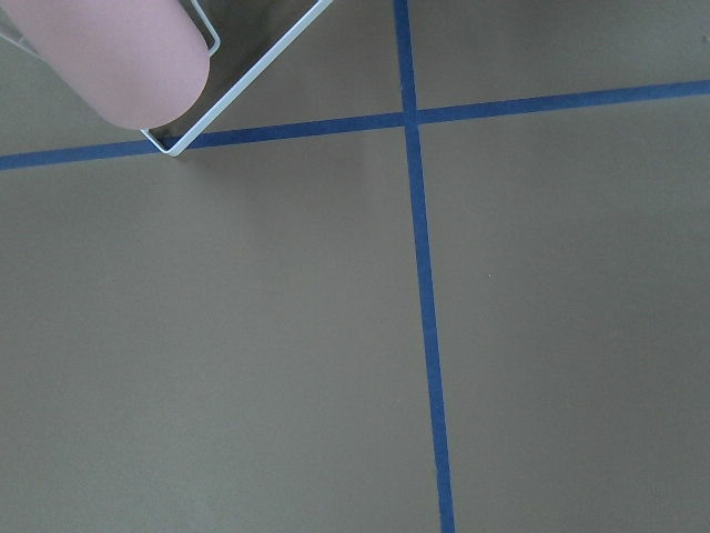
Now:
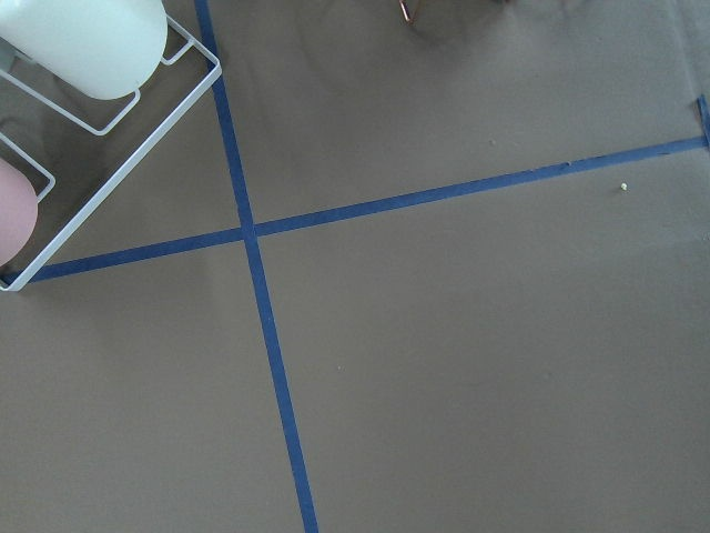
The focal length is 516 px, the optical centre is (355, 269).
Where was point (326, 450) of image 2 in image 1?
[464, 357]
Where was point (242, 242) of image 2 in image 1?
[402, 128]
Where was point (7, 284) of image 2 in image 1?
[166, 148]
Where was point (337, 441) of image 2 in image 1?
[477, 350]
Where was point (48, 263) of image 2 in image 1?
[206, 130]
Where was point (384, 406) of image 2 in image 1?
[532, 323]
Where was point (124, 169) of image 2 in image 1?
[290, 36]
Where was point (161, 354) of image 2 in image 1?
[309, 237]
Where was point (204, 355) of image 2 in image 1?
[351, 244]
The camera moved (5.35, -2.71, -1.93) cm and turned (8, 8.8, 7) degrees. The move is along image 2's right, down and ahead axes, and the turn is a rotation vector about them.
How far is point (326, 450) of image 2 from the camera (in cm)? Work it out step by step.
Same point in image 1: (464, 357)
Lens distortion: small
Corrected for the turn = (464, 357) rotated by (-8, -8.8, -7) degrees = (400, 421)
Parallax in x = 400 - 326 = 74 px
Pixels from centre = 400 - 355 = 45 px
Depth = (focal length * move right - pixels from centre * move ahead) / parallax = (516 * 5.35 - 45 * (-1.93)) / 74 = (2760.6 - (-86.85)) / 74 = 2847.45 / 74 = 38.5 cm
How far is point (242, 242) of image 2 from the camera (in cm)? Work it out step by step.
Same point in image 1: (402, 128)
Lens distortion: small
Corrected for the turn = (402, 128) rotated by (-8, -8.8, -7) degrees = (310, 203)
Parallax in x = 310 - 242 = 68 px
Pixels from centre = 310 - 355 = -45 px
Depth = (focal length * move right - pixels from centre * move ahead) / parallax = (516 * 5.35 - (-45) * (-1.93)) / 68 = (2760.6 - 86.85) / 68 = 2673.75 / 68 = 39.3 cm
